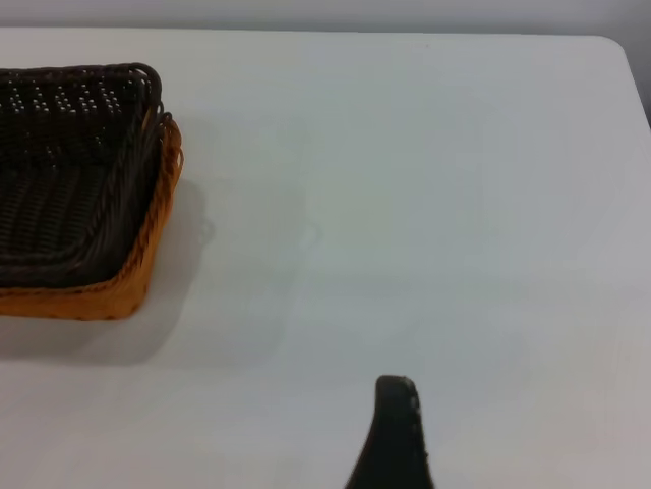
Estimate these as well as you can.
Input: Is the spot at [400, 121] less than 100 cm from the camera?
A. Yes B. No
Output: A. Yes
